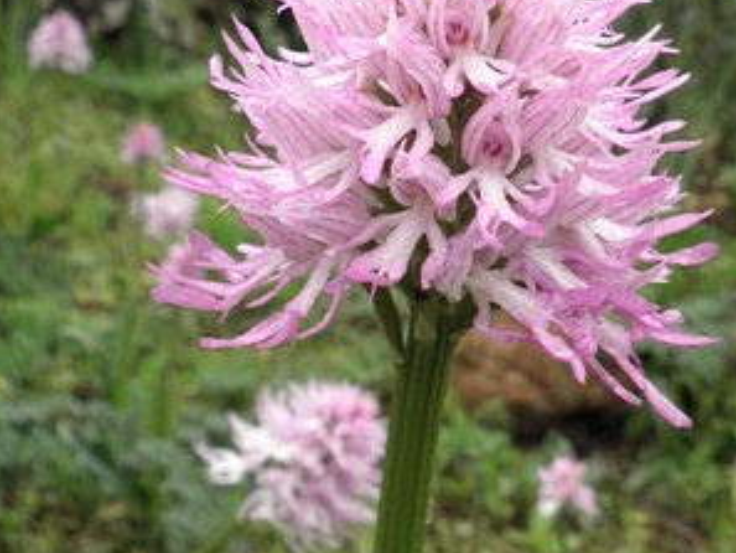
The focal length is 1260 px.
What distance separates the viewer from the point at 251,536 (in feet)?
7.14

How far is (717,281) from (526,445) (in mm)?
662

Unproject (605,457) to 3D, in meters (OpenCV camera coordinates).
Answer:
(0.49, 0.37, 2.61)

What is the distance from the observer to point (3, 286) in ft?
9.03

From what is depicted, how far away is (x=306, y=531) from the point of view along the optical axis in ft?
6.09

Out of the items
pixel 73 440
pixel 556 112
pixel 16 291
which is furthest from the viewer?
pixel 16 291

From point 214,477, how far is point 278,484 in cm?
13

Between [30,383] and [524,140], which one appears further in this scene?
[30,383]

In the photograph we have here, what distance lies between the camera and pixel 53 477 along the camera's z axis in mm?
2137

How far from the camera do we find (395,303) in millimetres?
822

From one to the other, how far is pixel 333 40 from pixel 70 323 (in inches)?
73.3

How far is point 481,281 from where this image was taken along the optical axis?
0.78 m

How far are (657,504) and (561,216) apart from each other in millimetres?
1839

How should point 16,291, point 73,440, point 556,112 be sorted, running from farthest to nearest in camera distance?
point 16,291, point 73,440, point 556,112

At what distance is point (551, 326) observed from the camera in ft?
2.66

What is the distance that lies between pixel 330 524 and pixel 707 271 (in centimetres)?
144

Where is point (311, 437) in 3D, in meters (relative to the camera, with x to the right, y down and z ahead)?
(-0.08, 0.23, 1.84)

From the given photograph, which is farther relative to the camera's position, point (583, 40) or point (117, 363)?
point (117, 363)

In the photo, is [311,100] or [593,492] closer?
[311,100]

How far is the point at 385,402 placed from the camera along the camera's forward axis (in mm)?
2563

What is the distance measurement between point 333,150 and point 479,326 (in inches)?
6.3

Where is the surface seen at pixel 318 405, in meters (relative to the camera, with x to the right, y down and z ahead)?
(-0.07, 0.19, 1.89)

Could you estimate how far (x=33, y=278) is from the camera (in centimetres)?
282
